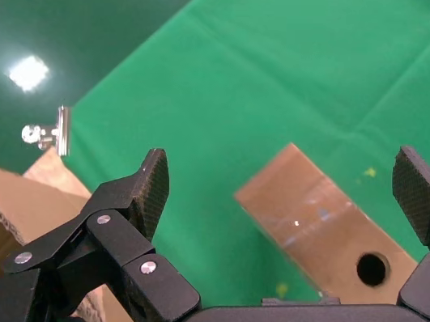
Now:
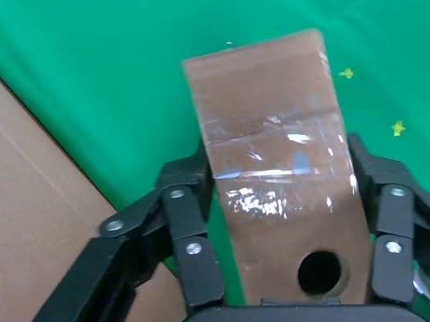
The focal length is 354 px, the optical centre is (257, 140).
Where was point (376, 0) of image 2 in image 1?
[382, 113]
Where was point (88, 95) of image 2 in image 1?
[167, 214]
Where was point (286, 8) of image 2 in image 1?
[312, 129]
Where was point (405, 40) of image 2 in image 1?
[412, 140]
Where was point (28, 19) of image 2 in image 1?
[124, 162]
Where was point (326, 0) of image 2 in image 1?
[343, 119]
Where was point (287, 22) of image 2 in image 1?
[314, 139]
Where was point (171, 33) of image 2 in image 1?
[227, 159]
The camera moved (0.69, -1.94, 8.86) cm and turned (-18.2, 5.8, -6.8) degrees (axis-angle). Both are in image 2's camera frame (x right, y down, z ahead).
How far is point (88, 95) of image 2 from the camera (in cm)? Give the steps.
Same point in image 1: (167, 214)
Lens distortion: small
With the camera's turn undone = (167, 214) rotated by (18.2, -5.8, 6.8) degrees = (127, 87)
Parallax in x = 127 - 88 = 39 px
Pixels from centre = 127 - 257 = -130 px
Depth = (focal length · move right - pixels from centre · move ahead) / parallax = (354 · 0.69 - (-130) · 8.86) / 39 = (244.26 - (-1151.8)) / 39 = 1396.06 / 39 = 35.8 cm
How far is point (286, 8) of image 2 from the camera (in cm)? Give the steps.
Same point in image 1: (312, 129)
Lens distortion: small
With the camera's turn undone = (312, 129) rotated by (18.2, -5.8, 6.8) degrees = (286, 17)
Parallax in y = 17 - 8 = 9 px, too small to triangulate
Depth by eye ≈ 36.7 cm
